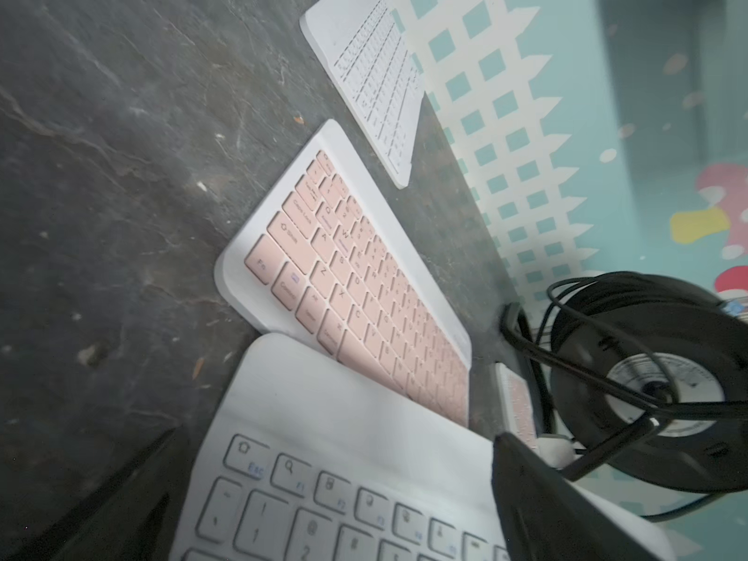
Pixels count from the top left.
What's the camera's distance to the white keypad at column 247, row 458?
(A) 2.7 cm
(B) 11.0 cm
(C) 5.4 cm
B
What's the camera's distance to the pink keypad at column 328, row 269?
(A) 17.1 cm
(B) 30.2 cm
A
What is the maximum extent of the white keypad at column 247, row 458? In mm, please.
15 mm
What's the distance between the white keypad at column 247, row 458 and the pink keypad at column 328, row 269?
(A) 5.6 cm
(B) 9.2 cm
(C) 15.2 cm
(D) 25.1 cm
B
